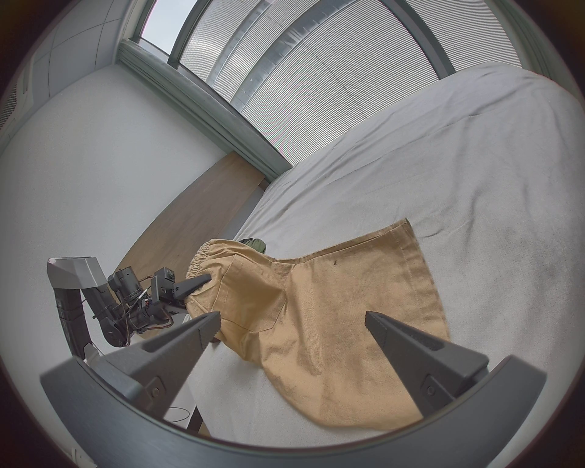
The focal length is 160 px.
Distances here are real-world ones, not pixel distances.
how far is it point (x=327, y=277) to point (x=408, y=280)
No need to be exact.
About 13 centimeters.

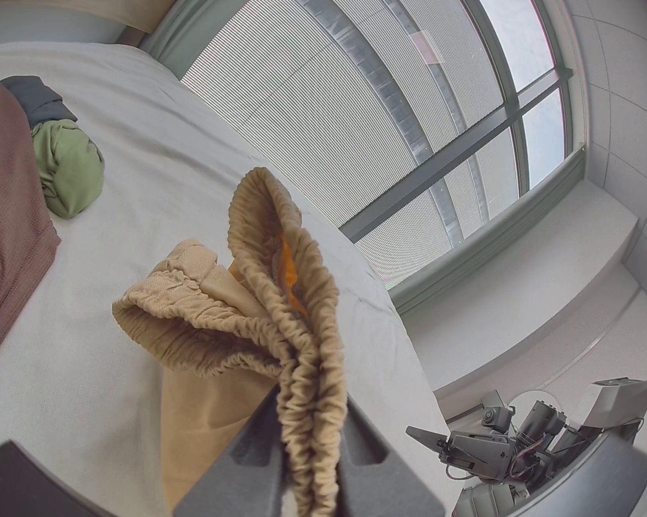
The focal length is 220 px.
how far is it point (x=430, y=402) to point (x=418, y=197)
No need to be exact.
About 123 centimeters.

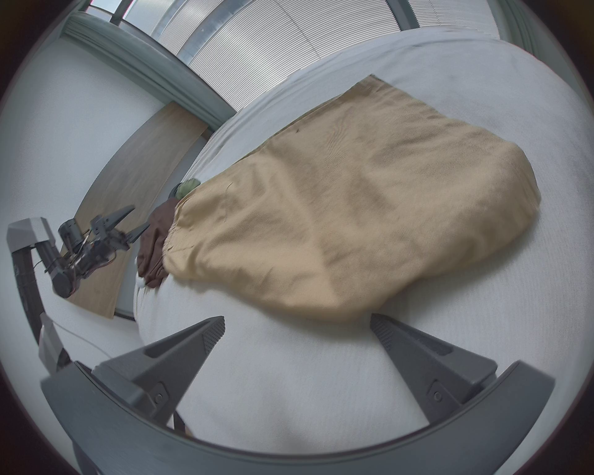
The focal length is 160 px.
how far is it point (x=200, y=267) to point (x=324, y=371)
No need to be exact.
About 16 centimeters.

